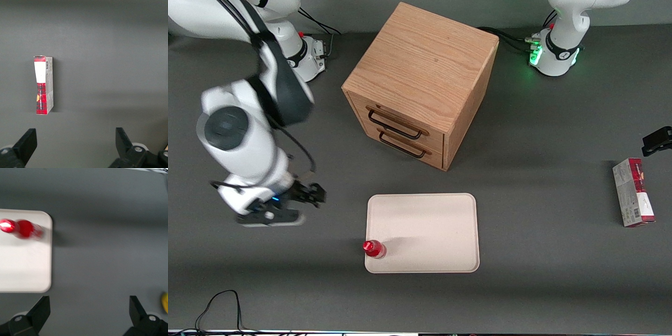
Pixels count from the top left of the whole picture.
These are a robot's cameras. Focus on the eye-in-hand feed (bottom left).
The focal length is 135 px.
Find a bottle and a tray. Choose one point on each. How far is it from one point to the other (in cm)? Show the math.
Bottle: pixel (21, 228), depth ≈ 31.0 cm
Tray: pixel (14, 269), depth ≈ 44.9 cm
Difference in the image plane ≈ 15.2 cm
Depth difference = 44.9 - 31.0 = 13.9 cm
Total distance = √(difference in the image plane² + depth difference²) = √(15.2² + 13.9²) = 20.6 cm
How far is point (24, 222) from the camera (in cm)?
32.4
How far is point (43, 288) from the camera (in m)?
0.461
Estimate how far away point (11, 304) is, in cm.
45.5
